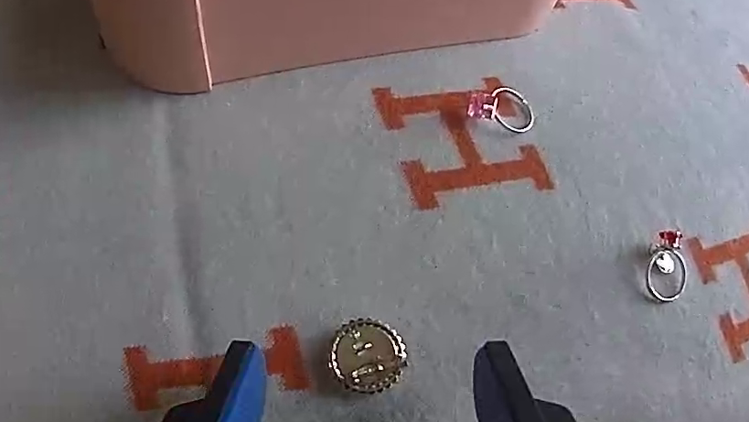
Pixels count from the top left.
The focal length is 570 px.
Prompt: Say the depth of the round gold stud at (368, 351). In inches, please. No need to be exact. Just the number.
Response: 5

Prompt: Test: the round gold stud at (368, 351) width greater than 2 inches? Write 1 for yes and 0 for no.
Response: 0

